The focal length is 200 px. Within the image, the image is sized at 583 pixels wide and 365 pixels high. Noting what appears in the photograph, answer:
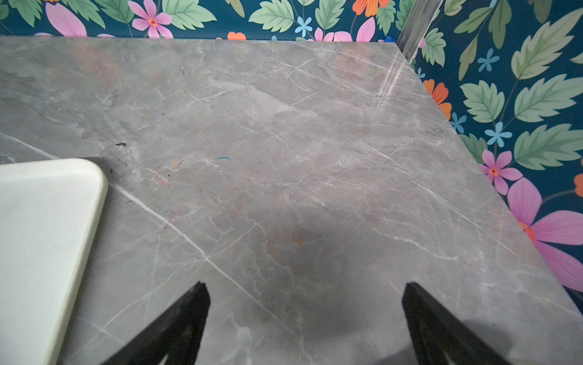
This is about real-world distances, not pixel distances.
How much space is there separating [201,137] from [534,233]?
0.43 metres

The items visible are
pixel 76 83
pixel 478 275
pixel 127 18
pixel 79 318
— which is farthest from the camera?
pixel 127 18

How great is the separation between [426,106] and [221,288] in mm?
341

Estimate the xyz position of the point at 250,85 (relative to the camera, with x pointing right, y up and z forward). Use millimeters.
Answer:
(-76, 121, 291)

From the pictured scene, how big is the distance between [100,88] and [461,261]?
45.0 centimetres

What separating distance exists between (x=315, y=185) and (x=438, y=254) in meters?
0.13

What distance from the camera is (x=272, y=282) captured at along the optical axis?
169 mm

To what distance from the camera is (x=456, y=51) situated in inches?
13.55

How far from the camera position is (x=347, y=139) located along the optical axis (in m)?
0.26

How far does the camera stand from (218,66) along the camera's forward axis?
1.001 feet

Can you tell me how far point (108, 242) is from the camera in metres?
0.17

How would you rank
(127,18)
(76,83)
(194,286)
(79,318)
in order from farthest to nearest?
(127,18), (76,83), (79,318), (194,286)

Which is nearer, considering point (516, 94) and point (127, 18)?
point (516, 94)

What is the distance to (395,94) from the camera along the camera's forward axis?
0.31 m

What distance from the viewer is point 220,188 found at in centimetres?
20.6

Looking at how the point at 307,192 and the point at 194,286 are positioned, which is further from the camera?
the point at 307,192

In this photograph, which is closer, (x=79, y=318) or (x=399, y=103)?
(x=79, y=318)

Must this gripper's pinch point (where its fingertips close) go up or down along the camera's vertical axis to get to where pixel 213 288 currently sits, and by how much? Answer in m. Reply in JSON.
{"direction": "down", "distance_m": 0.033}

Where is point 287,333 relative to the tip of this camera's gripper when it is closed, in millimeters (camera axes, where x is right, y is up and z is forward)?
(-12, -59, 58)

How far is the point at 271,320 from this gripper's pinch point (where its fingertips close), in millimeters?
84

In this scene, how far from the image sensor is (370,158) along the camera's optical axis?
0.25 m

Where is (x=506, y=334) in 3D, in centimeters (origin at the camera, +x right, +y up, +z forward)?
(16.4, -12.1, 16.7)

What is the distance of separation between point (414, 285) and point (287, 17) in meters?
0.42

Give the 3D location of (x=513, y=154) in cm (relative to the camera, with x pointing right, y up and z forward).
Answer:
(28.4, 2.9, 27.9)

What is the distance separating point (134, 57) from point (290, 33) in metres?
0.26

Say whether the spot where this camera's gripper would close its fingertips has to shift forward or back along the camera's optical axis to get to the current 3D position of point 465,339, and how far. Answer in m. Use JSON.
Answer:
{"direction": "back", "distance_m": 0.030}

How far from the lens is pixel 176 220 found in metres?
0.19
